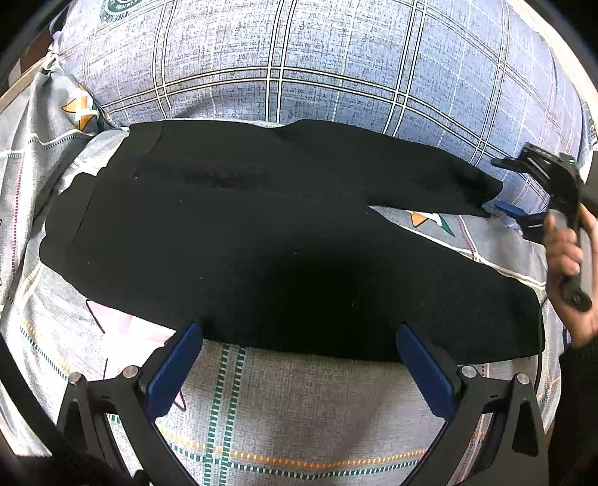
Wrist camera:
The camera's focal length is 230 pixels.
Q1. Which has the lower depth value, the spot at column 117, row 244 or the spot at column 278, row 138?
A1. The spot at column 117, row 244

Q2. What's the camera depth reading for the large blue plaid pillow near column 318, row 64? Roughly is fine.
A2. About 23 centimetres

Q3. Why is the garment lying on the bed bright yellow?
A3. It isn't yellow; it's black.

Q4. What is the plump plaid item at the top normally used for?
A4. Resting your head on

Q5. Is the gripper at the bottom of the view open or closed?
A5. The gripper is open, with its two jaws spread wide apart.

